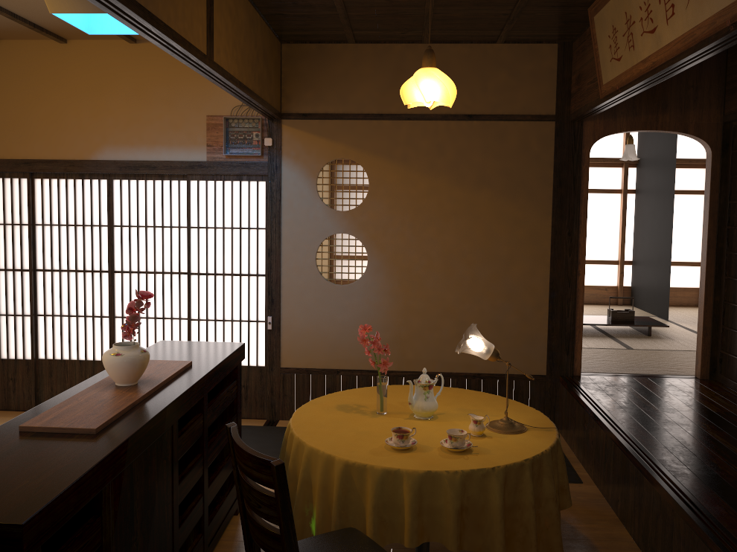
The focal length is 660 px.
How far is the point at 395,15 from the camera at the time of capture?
173 inches

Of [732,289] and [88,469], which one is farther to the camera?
[732,289]

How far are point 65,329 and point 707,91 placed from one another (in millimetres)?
6958

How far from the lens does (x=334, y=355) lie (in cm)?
538

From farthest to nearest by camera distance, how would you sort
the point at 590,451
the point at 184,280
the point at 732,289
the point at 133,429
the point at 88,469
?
the point at 184,280, the point at 732,289, the point at 590,451, the point at 133,429, the point at 88,469

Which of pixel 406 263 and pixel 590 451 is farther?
pixel 406 263

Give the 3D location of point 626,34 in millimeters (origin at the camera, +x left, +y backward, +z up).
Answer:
(-1418, -3599, 1328)

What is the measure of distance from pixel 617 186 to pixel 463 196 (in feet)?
30.6

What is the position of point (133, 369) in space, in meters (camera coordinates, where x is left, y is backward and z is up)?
(0.96, -2.71, -0.38)

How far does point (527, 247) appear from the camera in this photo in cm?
520

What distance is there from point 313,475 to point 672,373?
146 inches

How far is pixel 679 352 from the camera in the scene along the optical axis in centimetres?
621

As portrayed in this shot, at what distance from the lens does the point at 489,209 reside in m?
5.19

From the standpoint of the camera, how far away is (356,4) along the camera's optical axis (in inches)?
164

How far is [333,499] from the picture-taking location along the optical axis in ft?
9.29

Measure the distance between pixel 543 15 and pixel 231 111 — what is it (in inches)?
96.7

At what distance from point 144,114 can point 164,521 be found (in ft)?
11.9

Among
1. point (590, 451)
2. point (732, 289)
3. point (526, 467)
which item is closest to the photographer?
point (526, 467)

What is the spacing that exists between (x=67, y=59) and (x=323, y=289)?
2770 mm

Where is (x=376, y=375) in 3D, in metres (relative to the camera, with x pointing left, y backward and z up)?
(-0.06, -5.37, -0.80)

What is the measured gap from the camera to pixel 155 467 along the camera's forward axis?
2.49m

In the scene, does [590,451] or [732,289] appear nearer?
[590,451]

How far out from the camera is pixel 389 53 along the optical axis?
511 cm
